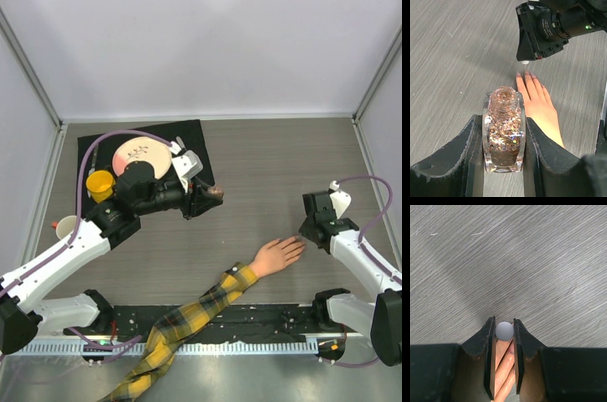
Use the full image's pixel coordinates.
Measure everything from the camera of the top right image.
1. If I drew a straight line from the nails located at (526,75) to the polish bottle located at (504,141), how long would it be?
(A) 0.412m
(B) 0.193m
A
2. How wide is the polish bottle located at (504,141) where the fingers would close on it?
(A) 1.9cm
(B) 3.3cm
A
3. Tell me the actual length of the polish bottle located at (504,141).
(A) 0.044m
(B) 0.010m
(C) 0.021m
A
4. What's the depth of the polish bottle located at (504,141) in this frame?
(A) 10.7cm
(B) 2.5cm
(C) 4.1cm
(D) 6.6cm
A
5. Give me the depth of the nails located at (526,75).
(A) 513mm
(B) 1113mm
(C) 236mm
A
